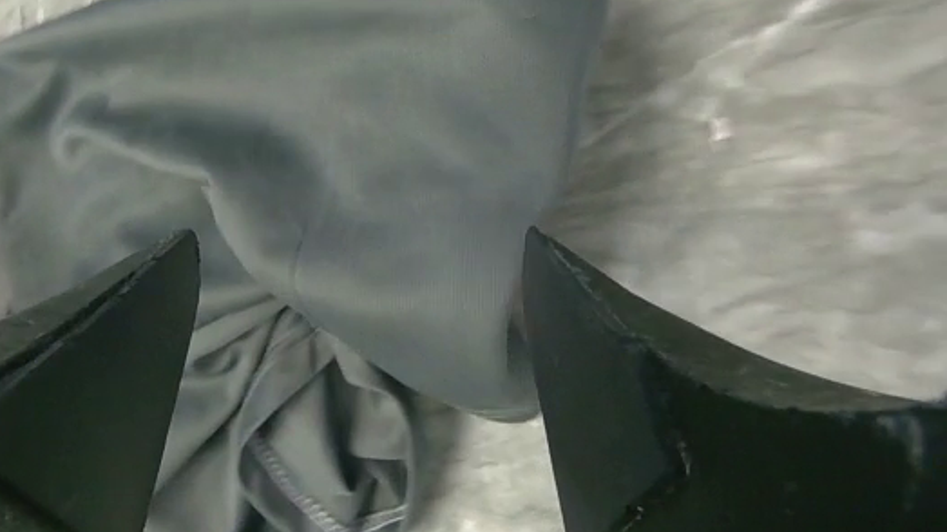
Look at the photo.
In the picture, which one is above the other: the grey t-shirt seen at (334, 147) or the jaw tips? The grey t-shirt seen at (334, 147).
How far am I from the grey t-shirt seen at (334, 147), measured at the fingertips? About 12.2 centimetres.
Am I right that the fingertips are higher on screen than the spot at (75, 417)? Yes.
